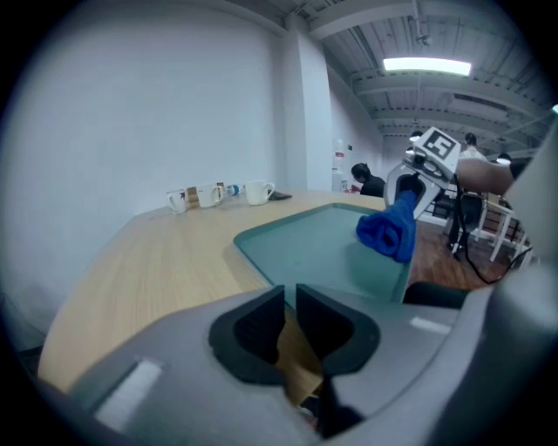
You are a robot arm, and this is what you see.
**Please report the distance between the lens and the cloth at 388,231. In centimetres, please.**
Around 14.9 cm

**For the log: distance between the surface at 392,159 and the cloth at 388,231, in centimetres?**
Around 588.0 cm

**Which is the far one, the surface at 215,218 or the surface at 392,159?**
The surface at 392,159

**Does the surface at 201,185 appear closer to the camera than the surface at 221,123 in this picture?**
Yes

